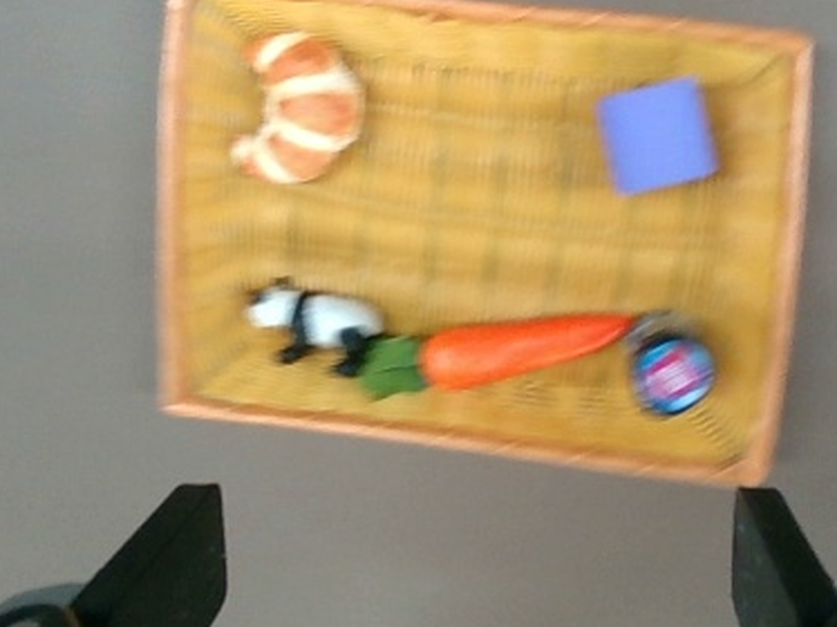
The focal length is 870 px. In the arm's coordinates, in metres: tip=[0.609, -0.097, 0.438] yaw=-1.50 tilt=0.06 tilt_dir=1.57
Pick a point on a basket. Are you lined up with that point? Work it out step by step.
Basket: pixel (473, 207)
Going straight down, the gripper lands at: (554, 247)
Offset right in the image ≈ -0.055 m
Offset up in the image ≈ 0.029 m
Image right, in the arm's axes = (cos(yaw), sin(yaw)) = (cos(-1.50), sin(-1.50)) = (0.071, -0.997)
Image up, in the arm's axes = (-sin(yaw), cos(yaw)) = (0.997, 0.071)
Move = offset right · image right + offset up · image up = -0.055 · (0.071, -0.997) + 0.029 · (0.997, 0.071) = (0.025, 0.057) m
Target = tip + move = (0.609, -0.097) + (0.025, 0.057) = (0.634, -0.040) m
Length of the move = √(0.025² + 0.057²) = 0.062 m
Lined up (within 0.02 m)? 0.062 ≥ 0.02, so no
